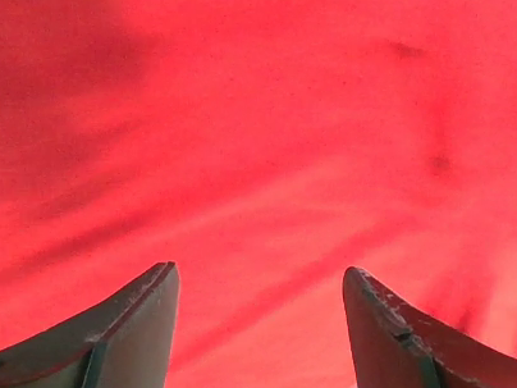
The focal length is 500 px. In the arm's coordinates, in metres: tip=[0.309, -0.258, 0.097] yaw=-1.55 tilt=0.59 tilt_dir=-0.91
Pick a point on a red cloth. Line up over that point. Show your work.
Red cloth: at (266, 96)
Spot straight below the gripper: (170, 171)
Gap right in the picture ≈ 0.046 m
Gap up in the picture ≈ 0.026 m
Picture right, in the arm's axes = (cos(yaw), sin(yaw)) = (cos(-1.55), sin(-1.55)) = (0.021, -1.000)
Picture up, in the arm's axes = (-sin(yaw), cos(yaw)) = (1.000, 0.021)
Move = gap right × picture right + gap up × picture up = 0.046 × (0.021, -1.000) + 0.026 × (1.000, 0.021) = (0.027, -0.045) m
Goal = tip + move = (0.309, -0.258) + (0.027, -0.045) = (0.336, -0.303) m
Length of the move = √(0.027² + (-0.045)²) = 0.052 m
Lined up to begin with (within 0.02 m)? 0.052 ≥ 0.02, so no
